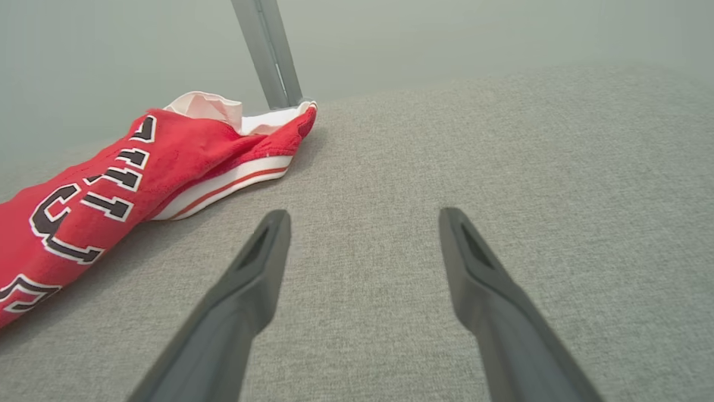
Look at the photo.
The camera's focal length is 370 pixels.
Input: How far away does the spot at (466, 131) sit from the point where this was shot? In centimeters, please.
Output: Approximately 30.9 cm
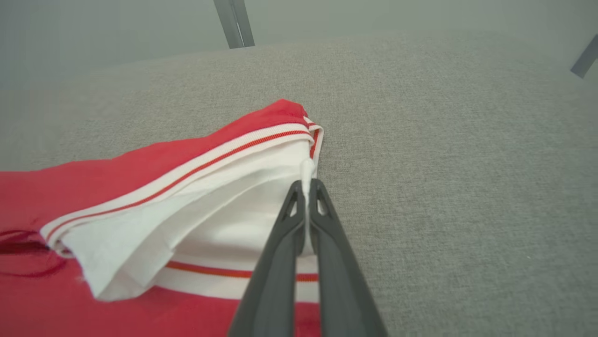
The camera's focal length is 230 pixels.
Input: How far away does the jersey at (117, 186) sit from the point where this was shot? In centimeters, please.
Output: Approximately 17.0 cm
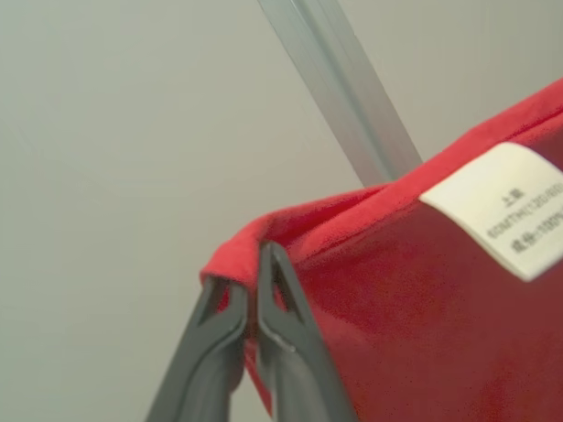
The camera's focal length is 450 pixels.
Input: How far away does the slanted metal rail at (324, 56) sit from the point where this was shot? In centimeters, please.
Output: Approximately 38.8 cm
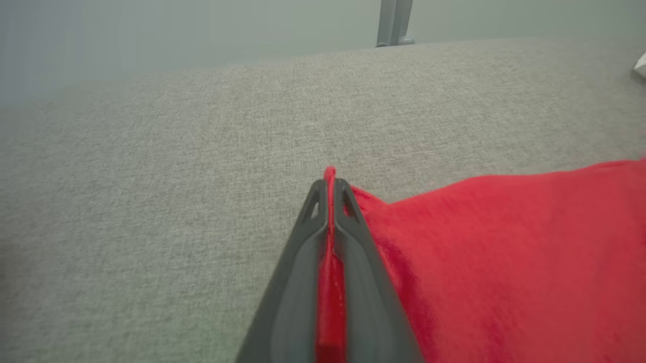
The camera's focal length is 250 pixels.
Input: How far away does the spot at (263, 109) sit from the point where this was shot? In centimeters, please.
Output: Approximately 15.5 cm
